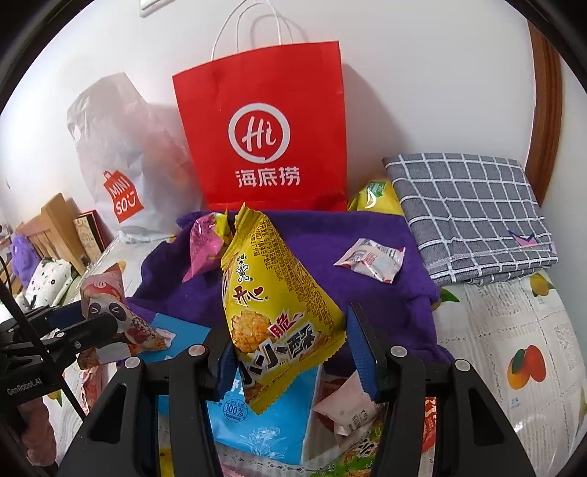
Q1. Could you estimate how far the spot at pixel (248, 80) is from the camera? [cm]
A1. 21.4 cm

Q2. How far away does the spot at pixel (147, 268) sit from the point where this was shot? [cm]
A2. 24.7 cm

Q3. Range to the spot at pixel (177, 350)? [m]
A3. 0.145 m

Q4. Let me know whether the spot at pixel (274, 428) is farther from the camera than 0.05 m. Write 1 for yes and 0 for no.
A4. 1

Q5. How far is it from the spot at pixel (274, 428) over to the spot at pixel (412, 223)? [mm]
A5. 271 mm

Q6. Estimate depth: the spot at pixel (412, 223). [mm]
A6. 268 mm

